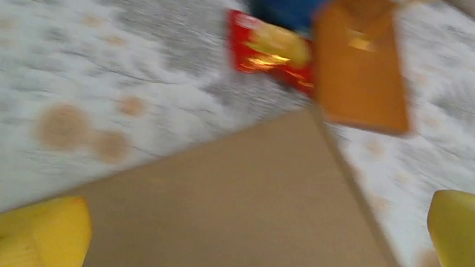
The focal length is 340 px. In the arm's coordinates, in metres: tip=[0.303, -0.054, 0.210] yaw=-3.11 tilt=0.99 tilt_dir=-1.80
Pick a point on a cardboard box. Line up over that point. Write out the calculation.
Cardboard box: at (258, 211)
Where the gripper would land: (176, 243)
Gap right in the picture ≈ 0.055 m
Gap up in the picture ≈ 0.020 m
Picture right, in the arm's axes = (cos(yaw), sin(yaw)) = (cos(-3.11), sin(-3.11)) = (-1.000, -0.032)
Picture up, in the arm's axes = (-sin(yaw), cos(yaw)) = (0.032, -1.000)
Move = gap right · picture right + gap up · picture up = 0.055 · (-1.000, -0.032) + 0.020 · (0.032, -1.000) = (-0.054, -0.022) m
New position = tip + move = (0.303, -0.054) + (-0.054, -0.022) = (0.249, -0.076) m
Length of the move = √((-0.054)² + (-0.022)²) = 0.058 m
Lined up before the move (within 0.02 m)? 0.058 ≥ 0.02, so no
